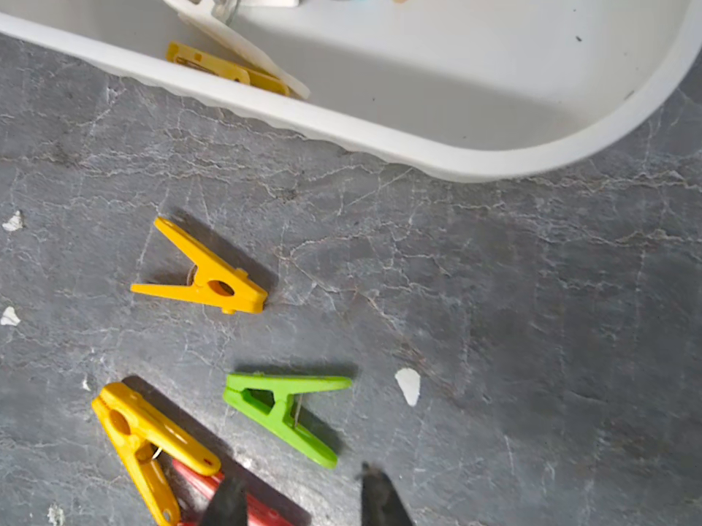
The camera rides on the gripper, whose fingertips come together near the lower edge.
### the white storage box seen at column 342, row 135 less than 6 centimeters from the end effector fingertips
Return a boolean.
False

### Estimate the left/right move needed to align the gripper with the yellow clothespin seen at column 201, row 280. I need it in centimetres.
3.7 left

### how far in front of the tool tip is the yellow clothespin seen at column 201, row 280, along the approach
I need it in centimetres. Just the number.
10.3

